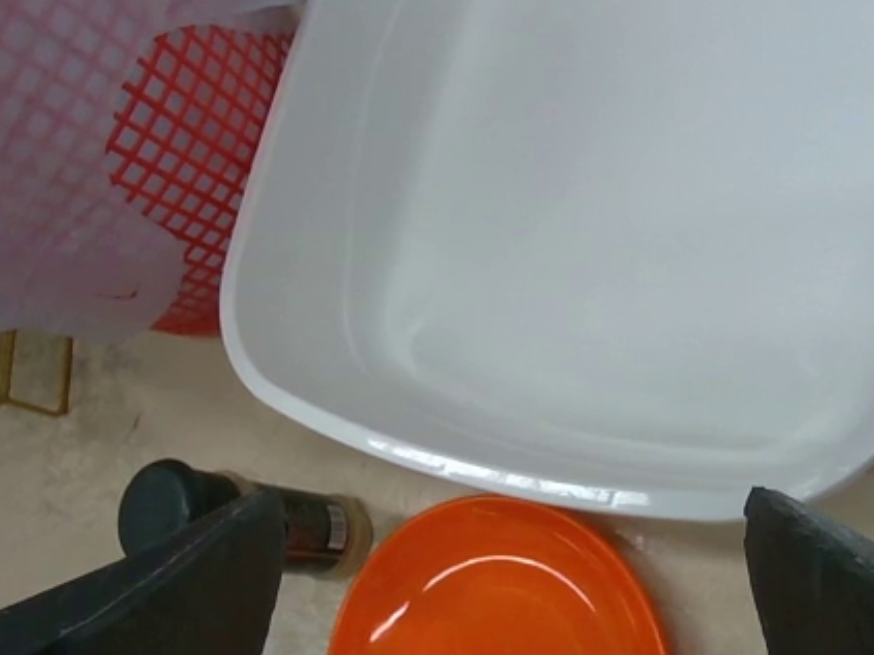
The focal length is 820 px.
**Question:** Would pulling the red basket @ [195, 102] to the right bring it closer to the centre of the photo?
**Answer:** yes

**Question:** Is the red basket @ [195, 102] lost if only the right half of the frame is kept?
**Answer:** yes

